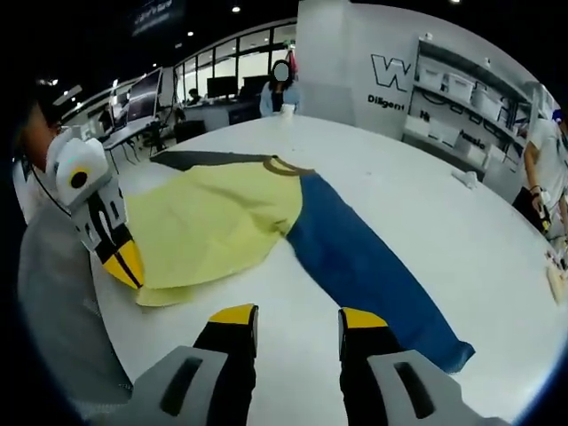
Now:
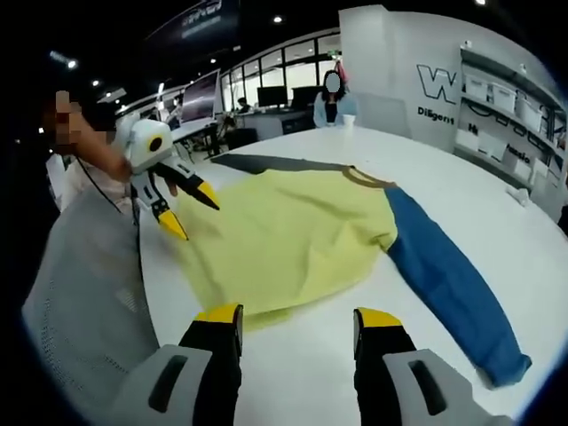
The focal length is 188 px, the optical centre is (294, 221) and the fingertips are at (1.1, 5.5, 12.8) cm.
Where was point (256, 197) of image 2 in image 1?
[178, 193]
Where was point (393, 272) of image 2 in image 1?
[290, 256]
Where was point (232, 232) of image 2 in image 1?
[155, 228]
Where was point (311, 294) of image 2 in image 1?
[203, 277]
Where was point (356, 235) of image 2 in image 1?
[256, 223]
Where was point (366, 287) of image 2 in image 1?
[260, 271]
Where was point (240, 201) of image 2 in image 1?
[166, 199]
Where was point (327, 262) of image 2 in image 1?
[223, 249]
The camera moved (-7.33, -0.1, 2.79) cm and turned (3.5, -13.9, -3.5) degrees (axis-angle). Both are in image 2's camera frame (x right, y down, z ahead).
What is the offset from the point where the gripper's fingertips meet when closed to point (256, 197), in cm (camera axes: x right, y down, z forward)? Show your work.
In image 1: (178, 193)
Lens distortion: too large to triangulate
Depth by eye ≈ 35.5 cm
Right of the camera ≈ -7.4 cm
Down from the camera ≈ -4.7 cm
Offset = (right, down, depth) − fingertips = (-7.4, -4.7, 35.5) − (1.1, 5.5, 12.8) = (-8.5, -10.2, 22.7) cm
Between the fingers? no
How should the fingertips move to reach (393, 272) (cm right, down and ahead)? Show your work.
In image 1: (290, 256)
Lens distortion: too large to triangulate
Depth by eye ≈ 20.4 cm
Right of the camera ≈ 12.2 cm
Down from the camera ≈ 6.2 cm
Offset = (right, down, depth) − fingertips = (12.2, 6.2, 20.4) − (1.1, 5.5, 12.8) = (11.1, 0.7, 7.6) cm
Between the fingers? no
